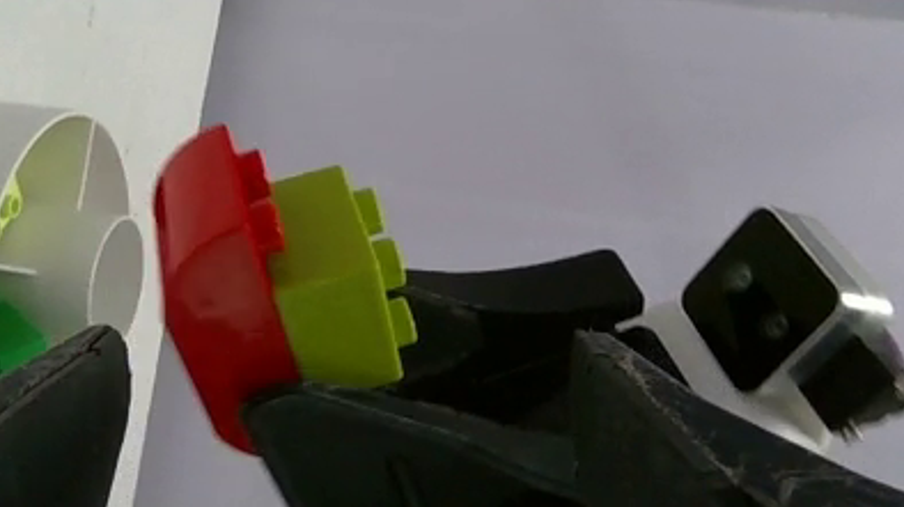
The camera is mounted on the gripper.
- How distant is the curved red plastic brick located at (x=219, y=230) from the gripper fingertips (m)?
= 0.029
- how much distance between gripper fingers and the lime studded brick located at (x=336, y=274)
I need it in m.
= 0.015
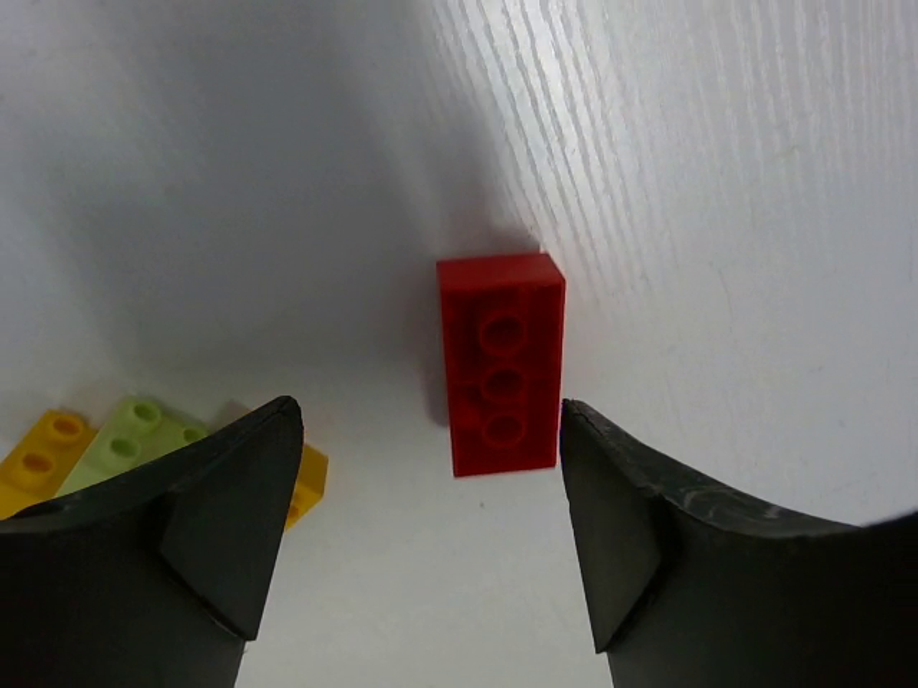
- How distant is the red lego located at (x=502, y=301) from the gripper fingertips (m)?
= 0.035
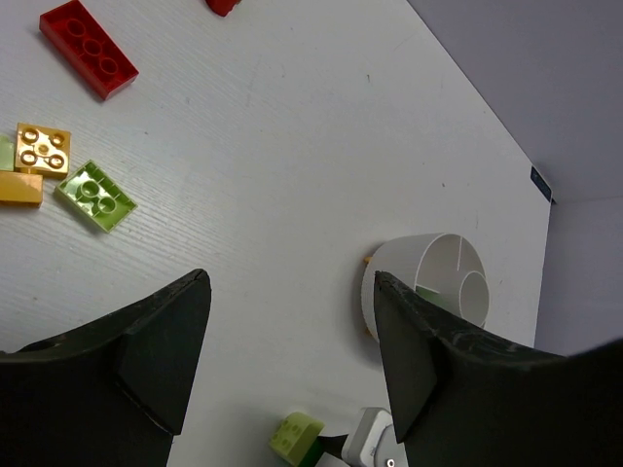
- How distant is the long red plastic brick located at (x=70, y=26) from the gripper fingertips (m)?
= 0.277
